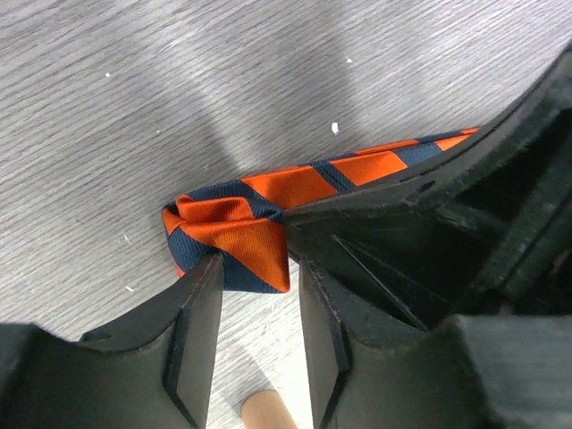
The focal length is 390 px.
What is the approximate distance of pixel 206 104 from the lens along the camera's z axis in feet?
0.493

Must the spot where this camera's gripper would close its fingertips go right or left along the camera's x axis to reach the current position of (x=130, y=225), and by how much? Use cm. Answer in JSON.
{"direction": "left", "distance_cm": 5.1}

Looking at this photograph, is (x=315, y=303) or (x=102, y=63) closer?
(x=315, y=303)

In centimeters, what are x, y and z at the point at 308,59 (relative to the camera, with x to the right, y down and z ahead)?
(0.9, -6.5, 16.2)

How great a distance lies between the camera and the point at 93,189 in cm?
14.2

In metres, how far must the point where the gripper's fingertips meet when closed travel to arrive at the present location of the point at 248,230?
0.014

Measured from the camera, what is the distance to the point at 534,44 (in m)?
0.210

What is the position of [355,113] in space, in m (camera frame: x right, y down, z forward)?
(0.031, -0.047, 0.179)

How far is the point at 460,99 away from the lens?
0.660ft

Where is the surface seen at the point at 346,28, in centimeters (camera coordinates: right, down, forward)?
(2.5, -7.9, 16.4)

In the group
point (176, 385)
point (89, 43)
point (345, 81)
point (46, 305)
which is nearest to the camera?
point (176, 385)

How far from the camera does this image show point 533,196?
78 millimetres

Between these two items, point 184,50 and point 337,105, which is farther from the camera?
point 337,105

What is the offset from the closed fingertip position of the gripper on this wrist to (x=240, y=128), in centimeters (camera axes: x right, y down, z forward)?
(-0.8, -5.4, 1.0)

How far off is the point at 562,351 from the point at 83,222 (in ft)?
0.494

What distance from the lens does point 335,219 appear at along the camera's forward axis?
13.4 centimetres

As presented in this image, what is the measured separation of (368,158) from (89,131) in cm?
11.7

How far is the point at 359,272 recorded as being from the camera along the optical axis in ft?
0.443

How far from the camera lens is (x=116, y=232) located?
15.1 centimetres

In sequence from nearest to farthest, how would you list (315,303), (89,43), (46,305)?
(315,303) → (89,43) → (46,305)

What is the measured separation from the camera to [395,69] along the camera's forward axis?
18.0 cm

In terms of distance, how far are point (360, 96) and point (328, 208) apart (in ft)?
0.228

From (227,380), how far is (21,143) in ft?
0.471

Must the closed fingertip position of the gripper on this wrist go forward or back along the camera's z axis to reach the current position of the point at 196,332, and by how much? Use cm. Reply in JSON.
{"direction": "back", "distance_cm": 5.5}

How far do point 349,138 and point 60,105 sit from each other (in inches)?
4.71

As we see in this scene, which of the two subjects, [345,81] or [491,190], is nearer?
[491,190]

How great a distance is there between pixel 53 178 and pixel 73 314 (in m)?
0.057
